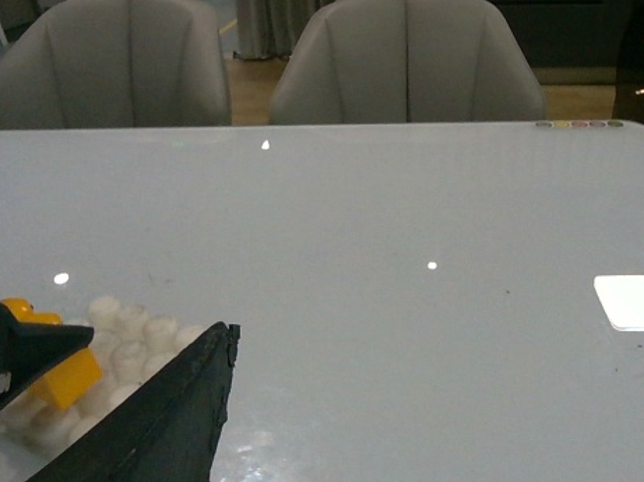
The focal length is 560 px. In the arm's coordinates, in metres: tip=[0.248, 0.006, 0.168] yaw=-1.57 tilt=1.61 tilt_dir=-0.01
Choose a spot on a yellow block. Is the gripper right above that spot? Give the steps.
Yellow block: at (67, 375)
Where the gripper would land: below the picture
Gap right in the picture ~ -0.228 m
Gap up in the picture ~ 0.189 m
Picture right, in the arm's axes = (cos(yaw), sin(yaw)) = (cos(-1.57), sin(-1.57)) = (0.001, -1.000)
Picture up, in the arm's axes = (-sin(yaw), cos(yaw)) = (1.000, 0.001)
Move = gap right * picture right + gap up * picture up = -0.228 * (0.001, -1.000) + 0.189 * (1.000, 0.001) = (0.189, 0.228) m
New position = tip + move = (0.248, 0.006) + (0.189, 0.228) = (0.437, 0.234) m
Length of the move = sqrt(0.189**2 + 0.228**2) = 0.296 m
Lined up (within 0.02 m)? 0.296 >= 0.02, so no
